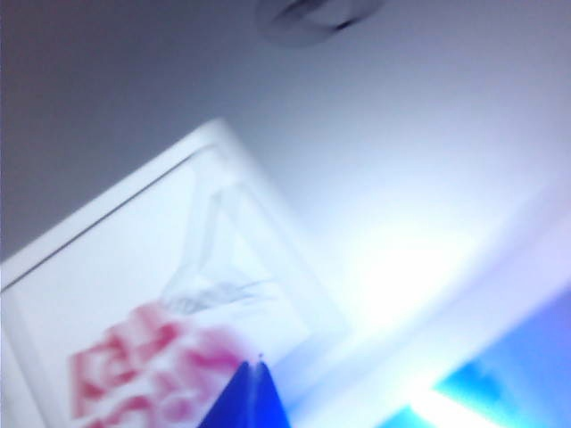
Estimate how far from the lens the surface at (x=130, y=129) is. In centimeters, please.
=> 18.5cm
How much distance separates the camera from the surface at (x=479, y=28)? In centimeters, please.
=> 21.2cm
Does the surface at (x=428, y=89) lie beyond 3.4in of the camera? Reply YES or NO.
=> YES
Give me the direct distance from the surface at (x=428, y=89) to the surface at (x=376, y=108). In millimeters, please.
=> 29mm
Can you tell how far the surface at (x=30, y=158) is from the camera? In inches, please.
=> 7.1in
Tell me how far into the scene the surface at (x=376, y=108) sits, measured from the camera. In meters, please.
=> 0.202m
